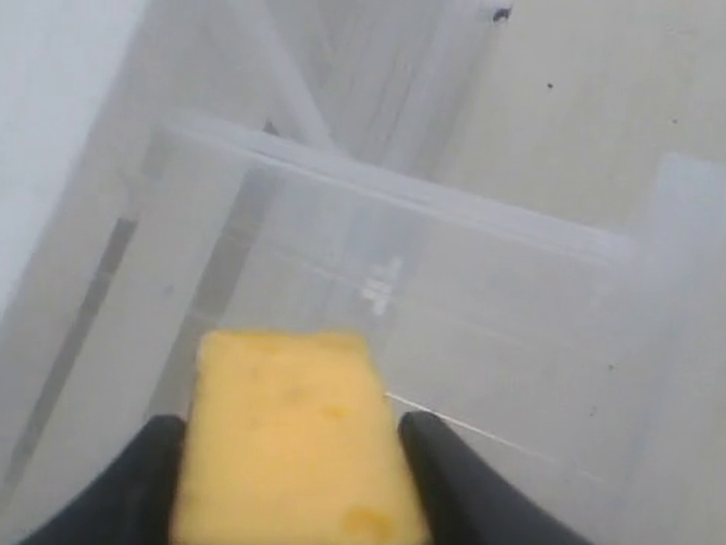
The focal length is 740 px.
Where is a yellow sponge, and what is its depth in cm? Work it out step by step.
Position in the image: (295, 515)
Endpoints: (171, 521), (427, 528)
Span in pixels = √((427 - 171)² + (528 - 521)²) = 256 px
Physical span ≈ 3.2 cm
Distance from the camera = focal length × physical span / span in pixels = 740 × 3.2 / 256 = 9.2 cm
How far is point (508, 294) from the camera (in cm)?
34.7
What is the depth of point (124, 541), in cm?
8.5
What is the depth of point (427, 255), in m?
0.367
